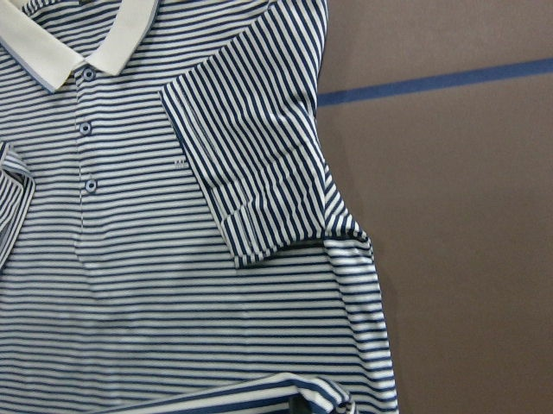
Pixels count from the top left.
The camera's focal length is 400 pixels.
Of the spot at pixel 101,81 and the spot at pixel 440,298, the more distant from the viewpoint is the spot at pixel 101,81.
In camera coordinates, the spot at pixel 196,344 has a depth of thirty-one centimetres.
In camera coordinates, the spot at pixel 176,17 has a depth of thirty-four centimetres.
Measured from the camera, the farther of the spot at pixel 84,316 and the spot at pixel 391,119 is the spot at pixel 84,316.
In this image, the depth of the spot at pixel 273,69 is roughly thirty-one centimetres.
